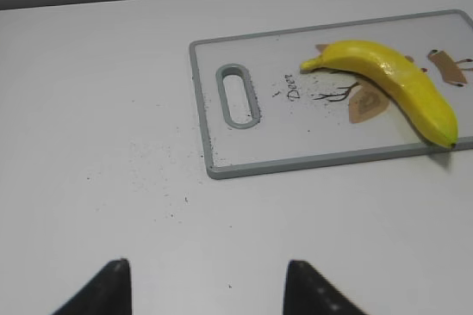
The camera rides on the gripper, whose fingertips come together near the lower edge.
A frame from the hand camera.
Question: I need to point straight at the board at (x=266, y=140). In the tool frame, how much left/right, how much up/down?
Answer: Go 6.7 centimeters to the right and 4.6 centimeters down.

